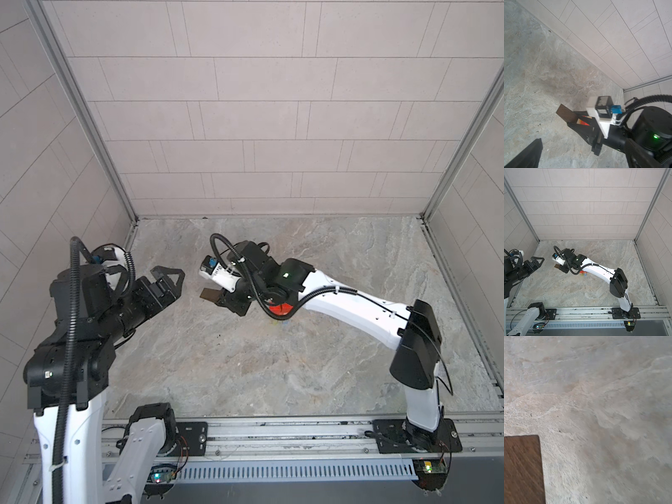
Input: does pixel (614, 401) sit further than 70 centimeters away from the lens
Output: No
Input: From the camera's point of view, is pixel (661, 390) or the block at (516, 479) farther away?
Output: Pixel (661, 390)
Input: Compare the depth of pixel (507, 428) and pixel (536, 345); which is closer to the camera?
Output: Pixel (507, 428)
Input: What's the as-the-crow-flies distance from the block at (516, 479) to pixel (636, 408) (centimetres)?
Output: 32.5 centimeters
